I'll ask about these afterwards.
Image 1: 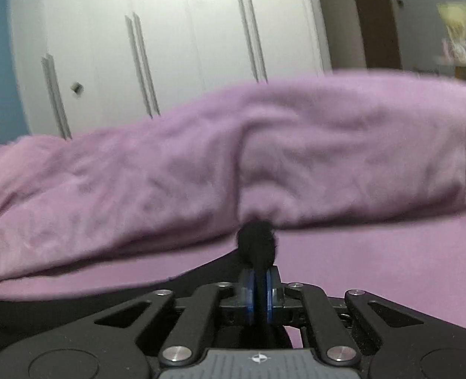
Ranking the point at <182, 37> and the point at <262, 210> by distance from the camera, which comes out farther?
the point at <182, 37>
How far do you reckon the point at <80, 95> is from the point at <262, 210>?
~2.09 m
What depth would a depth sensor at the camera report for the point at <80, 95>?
~1.88 m
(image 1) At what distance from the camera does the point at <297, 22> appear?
~1.65 m
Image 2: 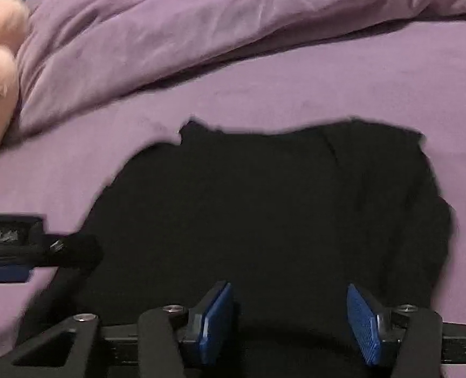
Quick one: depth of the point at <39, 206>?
~0.44 m
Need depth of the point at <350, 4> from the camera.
~0.48 m
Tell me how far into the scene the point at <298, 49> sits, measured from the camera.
~0.53 m
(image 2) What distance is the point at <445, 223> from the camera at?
~0.19 m
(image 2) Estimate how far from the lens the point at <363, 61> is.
~0.43 m
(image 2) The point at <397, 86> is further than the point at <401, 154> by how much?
~0.12 m
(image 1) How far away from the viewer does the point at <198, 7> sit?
~1.64 m
